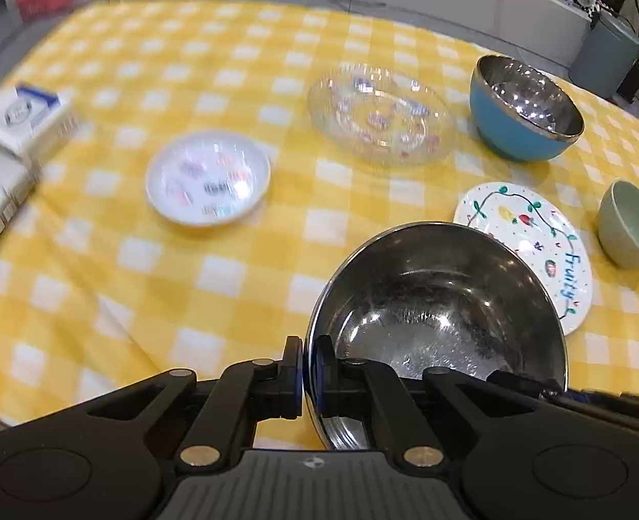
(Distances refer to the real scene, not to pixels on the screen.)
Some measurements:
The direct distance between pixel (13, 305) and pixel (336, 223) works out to 256 mm.
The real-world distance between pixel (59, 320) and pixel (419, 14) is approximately 1685 mm.
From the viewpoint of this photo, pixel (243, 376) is 96 mm away.
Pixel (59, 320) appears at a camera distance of 216 mm.
